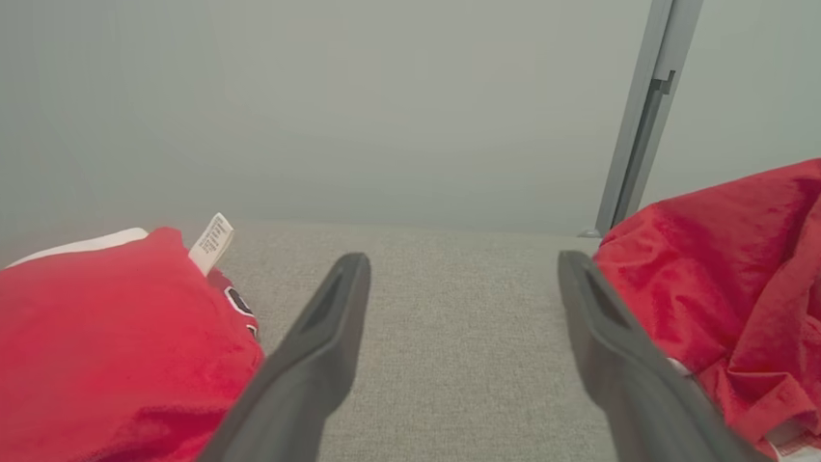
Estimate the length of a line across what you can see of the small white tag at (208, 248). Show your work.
Physical size ≈ 3.0 cm
Opposite edges: (197, 265), (227, 222)
Apparent size = √((227 − 197)² + (265 − 222)²) = 52 px
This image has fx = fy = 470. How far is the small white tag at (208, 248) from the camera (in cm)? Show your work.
Distance = focal length × physical size ÷ apparent size = 470 × 3.0 ÷ 52 = 27.1 cm
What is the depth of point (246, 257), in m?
0.362
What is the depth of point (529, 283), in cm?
36.9
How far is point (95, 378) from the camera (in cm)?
18.7
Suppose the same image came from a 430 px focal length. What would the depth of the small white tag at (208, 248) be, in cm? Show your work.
Distance = focal length × physical size ÷ apparent size = 430 × 3.0 ÷ 52 = 24.8 cm
